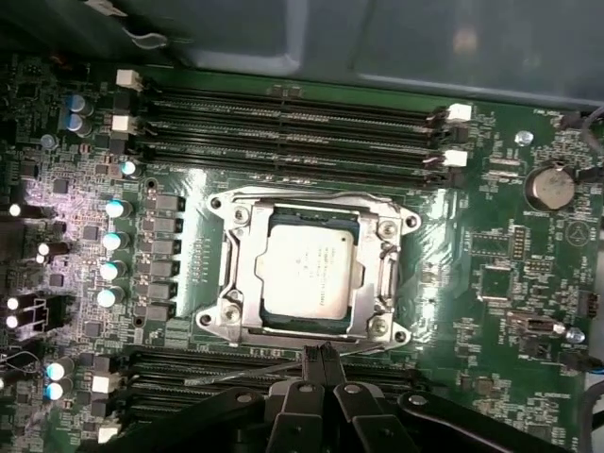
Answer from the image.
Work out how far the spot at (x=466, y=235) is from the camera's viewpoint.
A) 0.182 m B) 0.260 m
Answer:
A) 0.182 m
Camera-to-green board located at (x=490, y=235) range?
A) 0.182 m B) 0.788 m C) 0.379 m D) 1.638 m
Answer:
A) 0.182 m
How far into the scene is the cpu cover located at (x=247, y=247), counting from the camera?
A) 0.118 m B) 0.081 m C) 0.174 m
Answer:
C) 0.174 m
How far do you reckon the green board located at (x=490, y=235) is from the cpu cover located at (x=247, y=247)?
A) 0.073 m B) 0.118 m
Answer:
B) 0.118 m
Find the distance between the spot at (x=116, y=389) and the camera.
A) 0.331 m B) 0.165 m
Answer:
B) 0.165 m
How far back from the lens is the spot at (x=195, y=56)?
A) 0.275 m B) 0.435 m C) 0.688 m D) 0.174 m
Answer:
D) 0.174 m
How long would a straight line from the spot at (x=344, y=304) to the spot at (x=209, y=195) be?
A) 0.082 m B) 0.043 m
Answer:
A) 0.082 m
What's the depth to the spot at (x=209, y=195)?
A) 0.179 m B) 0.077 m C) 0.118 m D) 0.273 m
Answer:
A) 0.179 m
